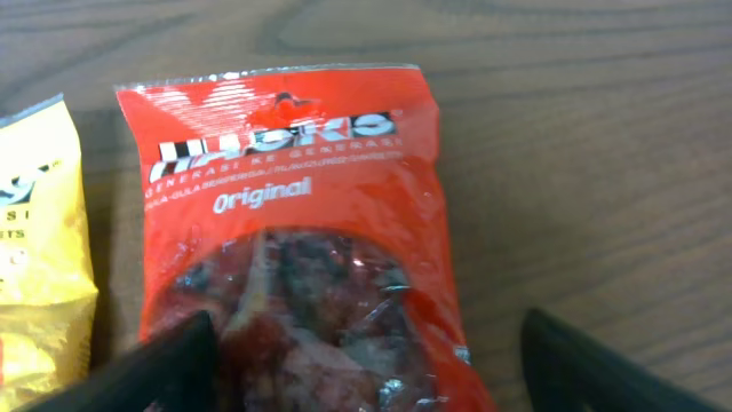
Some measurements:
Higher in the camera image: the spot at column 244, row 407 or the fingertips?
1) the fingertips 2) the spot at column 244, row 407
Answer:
1)
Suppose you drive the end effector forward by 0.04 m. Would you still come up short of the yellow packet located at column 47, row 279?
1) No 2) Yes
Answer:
1)
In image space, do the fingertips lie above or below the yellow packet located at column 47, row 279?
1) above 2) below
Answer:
2)
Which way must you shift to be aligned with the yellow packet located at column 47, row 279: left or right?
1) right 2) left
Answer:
2)
